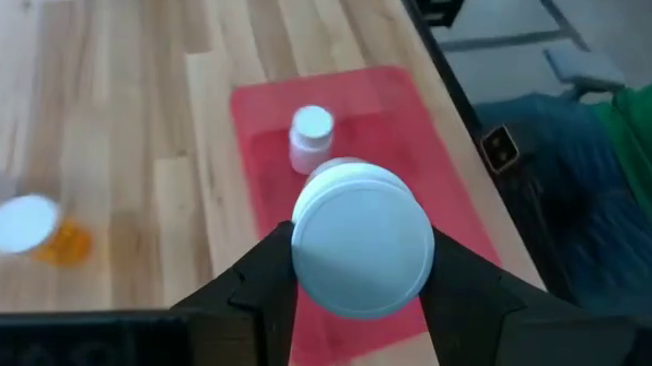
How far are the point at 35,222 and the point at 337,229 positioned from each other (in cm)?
28.5

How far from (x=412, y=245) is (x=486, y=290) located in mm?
22

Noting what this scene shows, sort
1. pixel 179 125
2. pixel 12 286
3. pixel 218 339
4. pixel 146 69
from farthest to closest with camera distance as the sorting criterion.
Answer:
pixel 146 69
pixel 179 125
pixel 12 286
pixel 218 339

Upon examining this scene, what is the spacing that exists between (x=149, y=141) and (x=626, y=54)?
250.7 centimetres

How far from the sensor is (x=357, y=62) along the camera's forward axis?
0.460 metres

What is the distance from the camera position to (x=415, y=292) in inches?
3.45

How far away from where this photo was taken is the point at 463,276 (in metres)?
0.074

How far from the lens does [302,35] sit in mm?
472

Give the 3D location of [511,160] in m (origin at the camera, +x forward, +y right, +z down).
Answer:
(0.371, 0.196, -0.024)

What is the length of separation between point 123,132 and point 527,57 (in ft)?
7.029

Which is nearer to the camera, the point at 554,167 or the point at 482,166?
the point at 482,166

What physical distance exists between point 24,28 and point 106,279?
33.9 cm

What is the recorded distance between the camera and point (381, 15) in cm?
50.5

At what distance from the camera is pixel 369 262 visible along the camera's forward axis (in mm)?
87

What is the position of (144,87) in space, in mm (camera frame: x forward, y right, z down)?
(409, -209, -110)

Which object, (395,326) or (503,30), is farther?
(503,30)

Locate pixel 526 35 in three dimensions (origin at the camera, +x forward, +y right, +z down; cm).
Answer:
(201.2, 115.8, -85.2)

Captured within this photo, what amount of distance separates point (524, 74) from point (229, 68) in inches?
75.15

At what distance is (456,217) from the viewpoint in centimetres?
37.8

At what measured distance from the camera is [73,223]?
1.091ft

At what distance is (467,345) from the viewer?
0.241 ft

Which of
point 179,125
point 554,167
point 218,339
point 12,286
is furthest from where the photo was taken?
point 554,167
